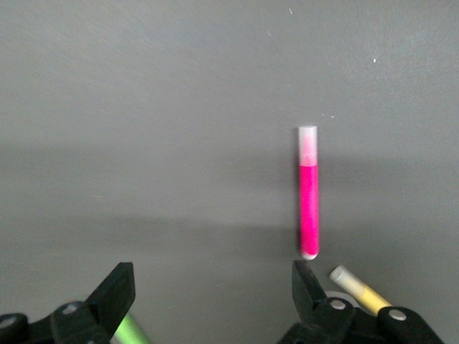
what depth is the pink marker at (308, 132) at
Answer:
0.255 m
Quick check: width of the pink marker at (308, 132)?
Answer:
0.017 m
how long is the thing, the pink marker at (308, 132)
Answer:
0.137 m
